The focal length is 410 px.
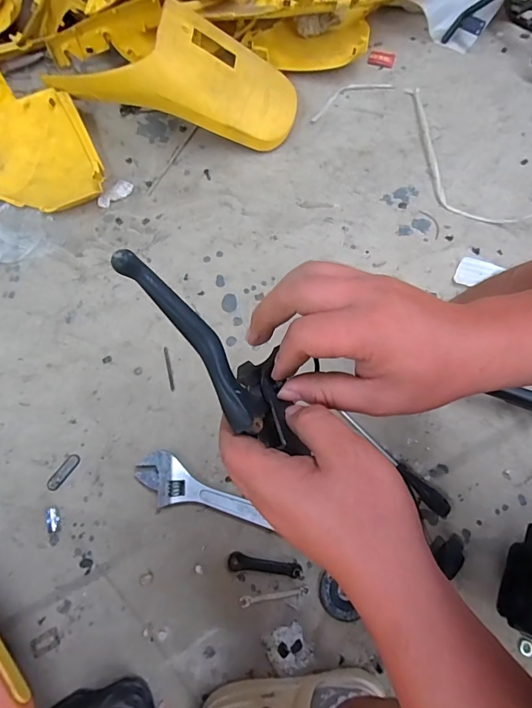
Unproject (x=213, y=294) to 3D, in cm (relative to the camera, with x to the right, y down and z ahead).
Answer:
(-10.9, -13.0, 89.8)

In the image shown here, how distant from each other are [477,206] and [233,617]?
985 millimetres

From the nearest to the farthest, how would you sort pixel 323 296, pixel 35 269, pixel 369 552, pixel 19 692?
pixel 369 552
pixel 323 296
pixel 19 692
pixel 35 269

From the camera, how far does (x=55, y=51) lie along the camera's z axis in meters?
1.100

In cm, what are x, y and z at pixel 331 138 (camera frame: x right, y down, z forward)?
(17.0, -54.4, 102.8)

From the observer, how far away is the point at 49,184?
3.271 feet

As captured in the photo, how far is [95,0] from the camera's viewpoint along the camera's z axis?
1.062 metres

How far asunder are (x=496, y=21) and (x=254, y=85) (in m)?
0.790

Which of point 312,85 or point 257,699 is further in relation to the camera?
point 312,85

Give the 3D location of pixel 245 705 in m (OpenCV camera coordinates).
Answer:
(-0.027, 0.507, 0.592)

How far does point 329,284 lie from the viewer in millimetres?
242

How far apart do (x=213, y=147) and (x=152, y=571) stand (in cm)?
94.1

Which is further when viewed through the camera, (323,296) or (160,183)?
(160,183)

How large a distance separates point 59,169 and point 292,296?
99.9 centimetres

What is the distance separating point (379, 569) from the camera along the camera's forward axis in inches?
7.67

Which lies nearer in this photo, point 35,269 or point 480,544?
point 480,544

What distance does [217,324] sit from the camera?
0.879m

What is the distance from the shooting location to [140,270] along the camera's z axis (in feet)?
0.800

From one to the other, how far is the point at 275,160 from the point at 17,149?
623 mm

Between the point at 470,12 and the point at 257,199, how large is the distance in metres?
0.812

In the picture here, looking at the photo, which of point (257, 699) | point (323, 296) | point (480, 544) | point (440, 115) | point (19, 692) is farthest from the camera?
point (440, 115)

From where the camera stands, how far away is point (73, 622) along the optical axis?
69.0cm

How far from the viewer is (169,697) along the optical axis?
2.120 ft
